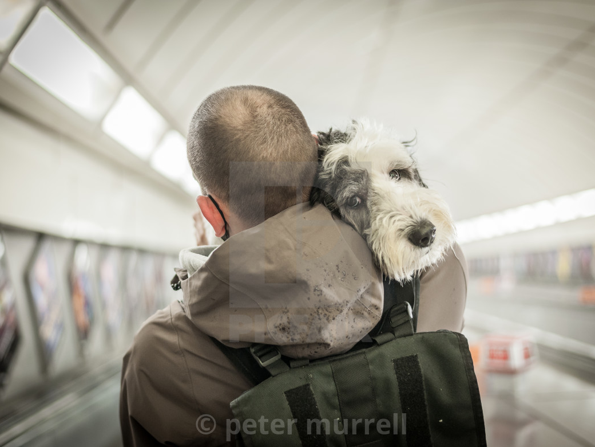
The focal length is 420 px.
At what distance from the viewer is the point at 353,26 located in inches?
262

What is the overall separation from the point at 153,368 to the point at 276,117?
2.88ft

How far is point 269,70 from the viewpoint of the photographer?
7086 millimetres

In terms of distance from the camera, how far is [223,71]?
6.43 meters

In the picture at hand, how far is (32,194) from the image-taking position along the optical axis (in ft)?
15.8

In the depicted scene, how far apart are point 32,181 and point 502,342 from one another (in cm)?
627

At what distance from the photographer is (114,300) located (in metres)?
7.30

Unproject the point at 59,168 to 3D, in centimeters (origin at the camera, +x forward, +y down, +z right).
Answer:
(542, -70, -304)

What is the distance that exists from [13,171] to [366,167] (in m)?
4.33

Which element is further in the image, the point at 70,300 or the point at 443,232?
the point at 70,300

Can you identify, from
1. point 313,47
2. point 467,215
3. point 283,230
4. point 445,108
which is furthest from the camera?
point 467,215

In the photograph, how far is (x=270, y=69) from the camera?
710 cm

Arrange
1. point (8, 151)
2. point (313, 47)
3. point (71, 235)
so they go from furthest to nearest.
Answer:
point (313, 47)
point (71, 235)
point (8, 151)

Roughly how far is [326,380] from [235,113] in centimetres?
83

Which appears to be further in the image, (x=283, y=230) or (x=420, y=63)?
(x=420, y=63)

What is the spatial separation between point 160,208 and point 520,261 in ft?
42.4

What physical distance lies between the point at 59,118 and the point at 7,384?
9.54 ft

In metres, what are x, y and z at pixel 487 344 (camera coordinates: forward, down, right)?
(5.78, 1.65, 2.61)

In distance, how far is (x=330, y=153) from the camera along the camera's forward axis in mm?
1659

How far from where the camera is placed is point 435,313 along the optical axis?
149 centimetres

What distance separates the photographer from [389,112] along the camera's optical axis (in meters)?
10.7

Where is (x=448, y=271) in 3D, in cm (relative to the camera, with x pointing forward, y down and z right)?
(150, 17, 54)

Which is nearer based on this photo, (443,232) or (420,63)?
(443,232)
